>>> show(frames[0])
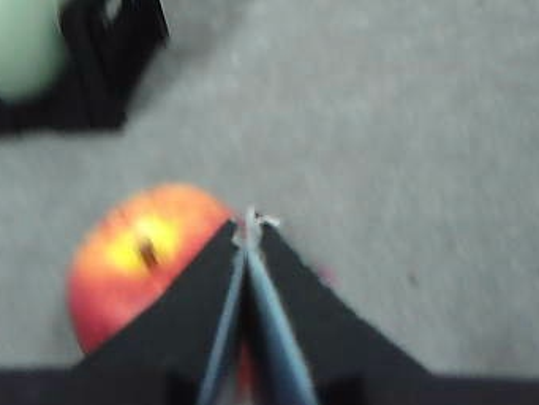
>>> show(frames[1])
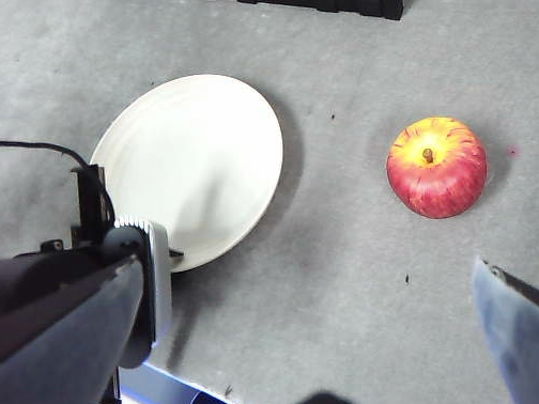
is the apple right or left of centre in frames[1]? right
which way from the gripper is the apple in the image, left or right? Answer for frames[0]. left
